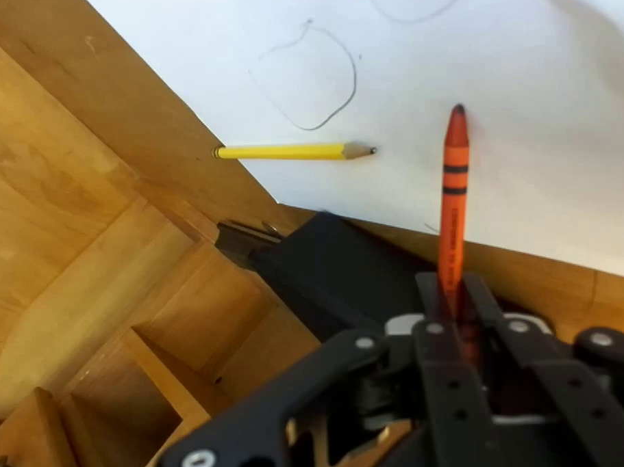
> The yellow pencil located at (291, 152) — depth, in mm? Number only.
249
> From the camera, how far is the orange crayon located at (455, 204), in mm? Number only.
144
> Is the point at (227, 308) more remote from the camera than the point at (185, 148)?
yep
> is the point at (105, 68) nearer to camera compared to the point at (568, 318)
nope
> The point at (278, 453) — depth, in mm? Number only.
87
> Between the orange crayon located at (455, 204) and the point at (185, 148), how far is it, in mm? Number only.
295
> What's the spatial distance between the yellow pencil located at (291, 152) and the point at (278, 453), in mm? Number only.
181
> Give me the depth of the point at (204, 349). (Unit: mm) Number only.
644
